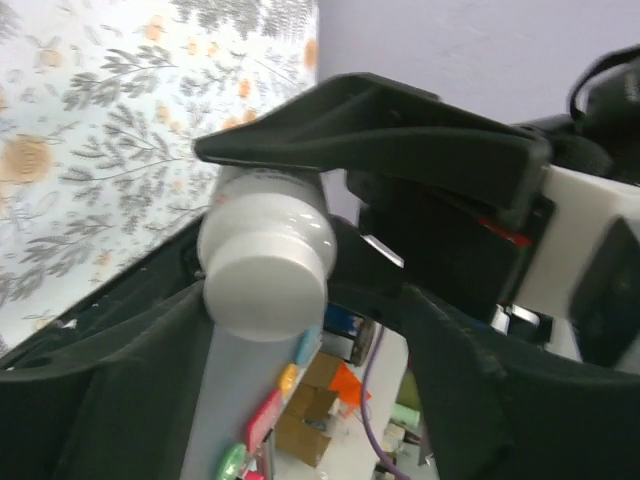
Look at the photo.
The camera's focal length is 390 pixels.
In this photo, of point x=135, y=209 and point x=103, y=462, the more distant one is point x=135, y=209.
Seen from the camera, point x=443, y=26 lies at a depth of fifty-three centimetres.
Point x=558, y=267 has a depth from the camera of fourteen centimetres.
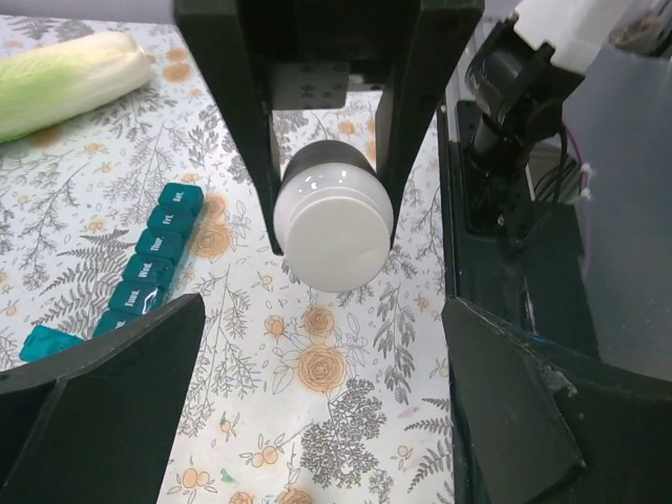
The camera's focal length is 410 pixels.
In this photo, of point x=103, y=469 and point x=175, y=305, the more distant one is point x=175, y=305.
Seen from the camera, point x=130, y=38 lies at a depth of forty-nine centimetres.
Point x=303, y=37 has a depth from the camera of sixteen centimetres.
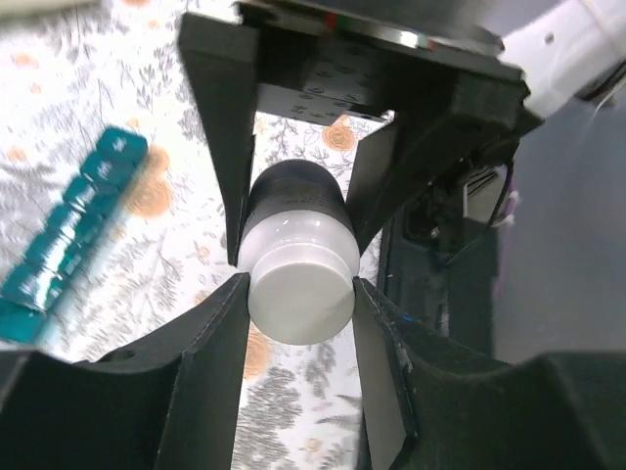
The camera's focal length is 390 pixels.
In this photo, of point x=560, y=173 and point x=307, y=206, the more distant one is point x=560, y=173.
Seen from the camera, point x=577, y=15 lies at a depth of twenty-seven centimetres.
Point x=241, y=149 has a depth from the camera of fourteen centimetres.
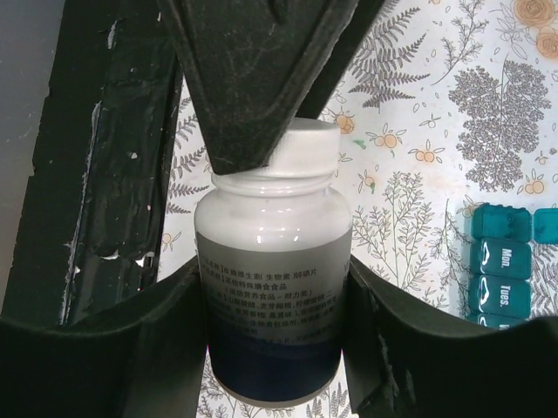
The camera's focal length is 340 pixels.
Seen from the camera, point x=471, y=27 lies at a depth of thirty-three centimetres.
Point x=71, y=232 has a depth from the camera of thirty centimetres.
